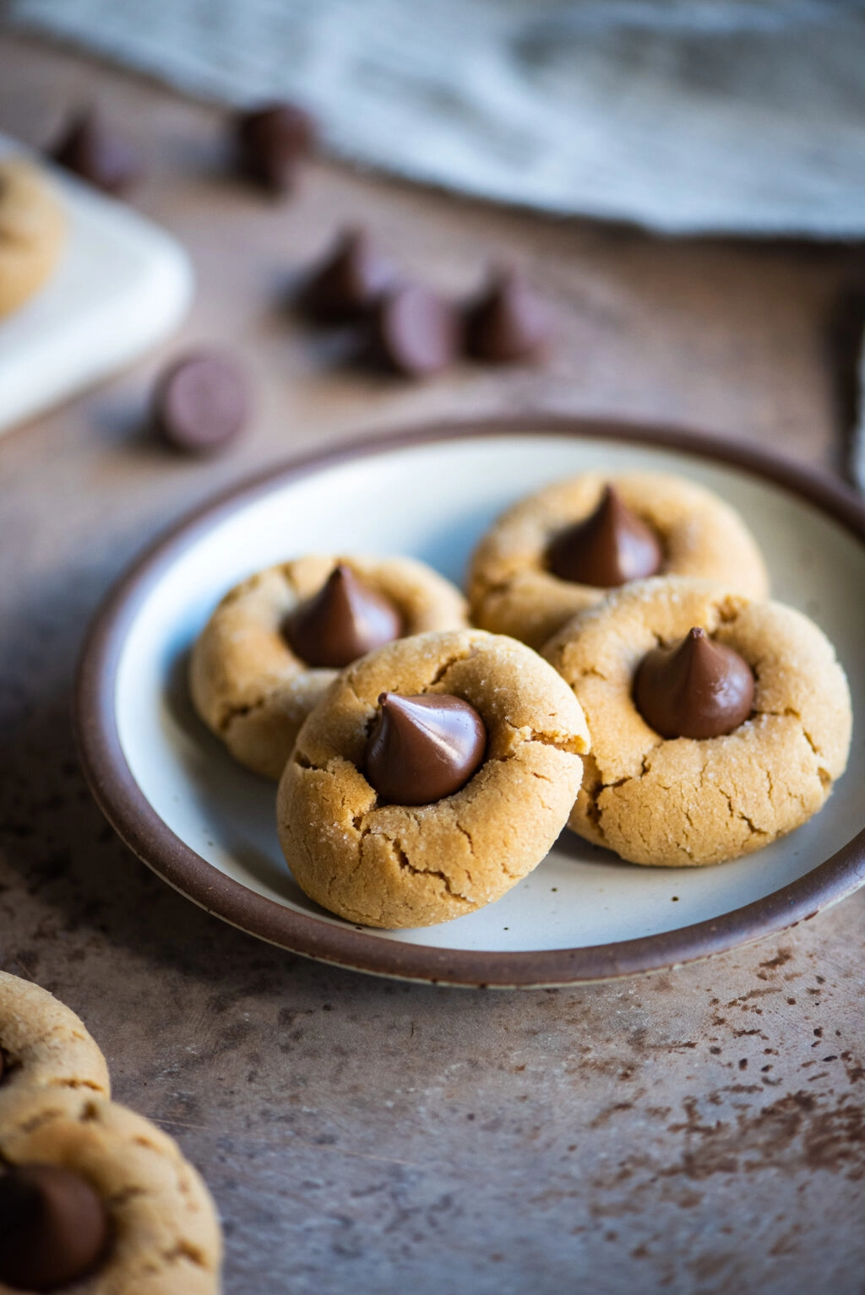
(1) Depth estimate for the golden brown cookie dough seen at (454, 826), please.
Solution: Looks like 28.0 cm.
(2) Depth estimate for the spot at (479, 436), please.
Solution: Looks like 38.0 cm.
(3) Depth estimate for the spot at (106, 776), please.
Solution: Looks like 30.6 cm.
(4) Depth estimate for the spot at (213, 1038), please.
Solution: Looks like 29.1 cm.
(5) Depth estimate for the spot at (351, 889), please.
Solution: Looks like 28.3 cm.
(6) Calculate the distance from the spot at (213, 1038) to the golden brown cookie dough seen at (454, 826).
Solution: Approximately 5.5 cm.
